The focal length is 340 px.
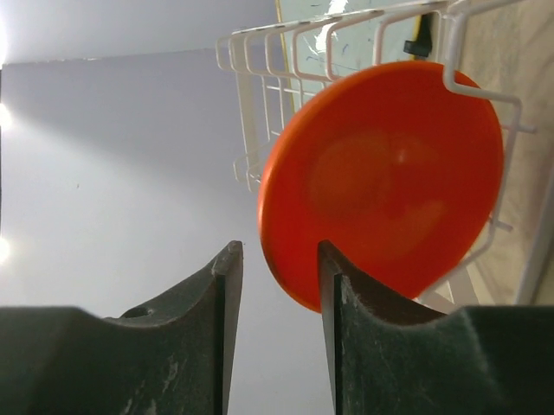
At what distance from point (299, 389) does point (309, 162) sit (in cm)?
59.5

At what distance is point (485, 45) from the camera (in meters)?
0.219

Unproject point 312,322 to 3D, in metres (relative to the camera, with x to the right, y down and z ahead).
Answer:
(0.055, 0.201, 0.620)

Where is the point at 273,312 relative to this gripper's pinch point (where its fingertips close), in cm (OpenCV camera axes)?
(-1.7, 17.3, 49.0)

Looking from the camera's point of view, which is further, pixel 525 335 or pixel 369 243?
pixel 369 243

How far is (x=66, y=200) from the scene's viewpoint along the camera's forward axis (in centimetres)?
76.7

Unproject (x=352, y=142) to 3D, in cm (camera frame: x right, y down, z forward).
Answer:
(2.9, -2.9, 14.3)

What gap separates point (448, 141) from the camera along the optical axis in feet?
0.474

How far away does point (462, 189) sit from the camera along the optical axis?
0.505 feet

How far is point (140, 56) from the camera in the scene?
0.730 metres

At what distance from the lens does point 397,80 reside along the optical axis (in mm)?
124

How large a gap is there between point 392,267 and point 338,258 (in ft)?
0.194

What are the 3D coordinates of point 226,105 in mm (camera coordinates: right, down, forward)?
(-114, -216, 684)

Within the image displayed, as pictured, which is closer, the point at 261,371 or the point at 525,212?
the point at 525,212

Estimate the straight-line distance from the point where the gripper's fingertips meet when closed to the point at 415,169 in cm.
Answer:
7.1

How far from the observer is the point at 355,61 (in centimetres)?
47.3

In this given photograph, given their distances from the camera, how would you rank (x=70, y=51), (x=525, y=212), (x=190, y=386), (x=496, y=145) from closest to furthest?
(x=190, y=386)
(x=496, y=145)
(x=525, y=212)
(x=70, y=51)

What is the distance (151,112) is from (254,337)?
510mm

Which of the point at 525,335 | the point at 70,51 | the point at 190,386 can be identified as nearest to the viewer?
the point at 525,335

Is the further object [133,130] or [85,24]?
[133,130]

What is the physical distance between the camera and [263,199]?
4.96 inches

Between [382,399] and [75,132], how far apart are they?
883 mm

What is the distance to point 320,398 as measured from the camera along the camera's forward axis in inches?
24.15

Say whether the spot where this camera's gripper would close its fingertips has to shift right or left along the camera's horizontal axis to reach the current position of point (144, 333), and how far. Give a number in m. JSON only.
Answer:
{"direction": "left", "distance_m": 0.017}

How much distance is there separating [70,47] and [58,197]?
1.077 feet

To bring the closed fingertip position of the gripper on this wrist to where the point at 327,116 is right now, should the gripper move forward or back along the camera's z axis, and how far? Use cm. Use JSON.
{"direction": "back", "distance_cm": 2.4}

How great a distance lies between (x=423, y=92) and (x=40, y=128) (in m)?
0.923
